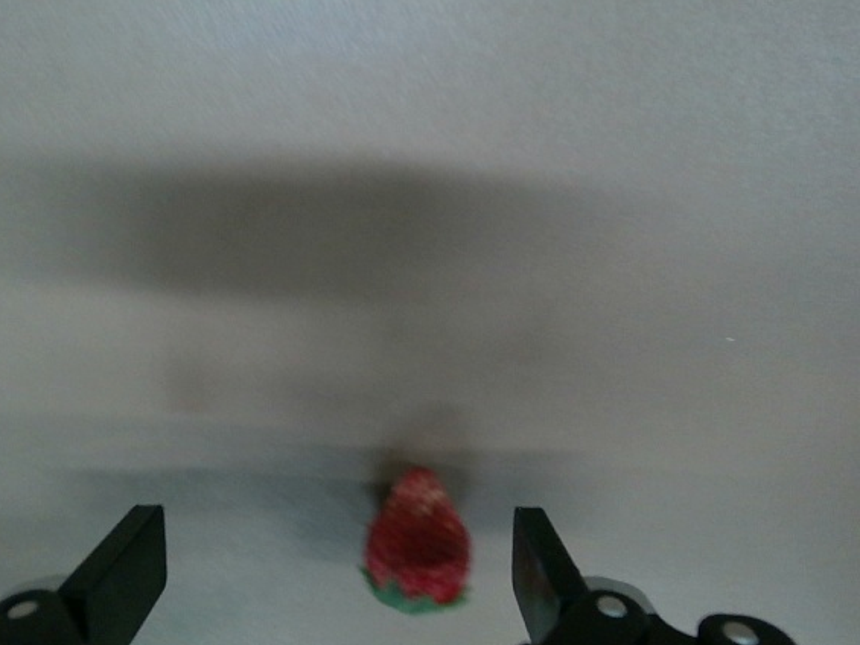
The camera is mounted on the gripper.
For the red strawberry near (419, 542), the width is 1.1 inches.
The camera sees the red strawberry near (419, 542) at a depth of 6.1 inches.
